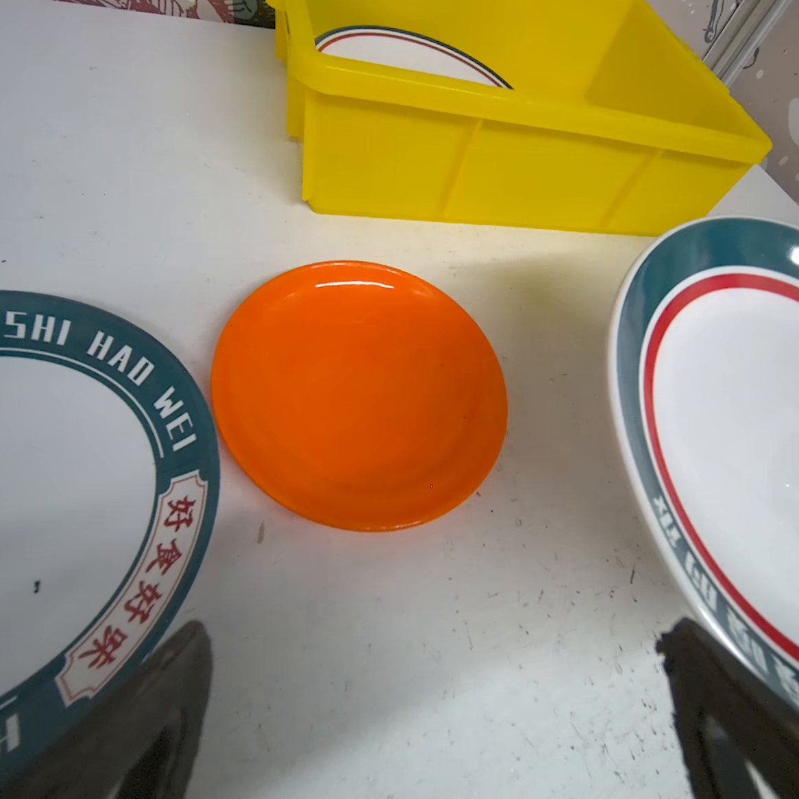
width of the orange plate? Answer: 15.0 cm
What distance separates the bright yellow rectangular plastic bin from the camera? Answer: 32.0 cm
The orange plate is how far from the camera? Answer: 24.7 cm
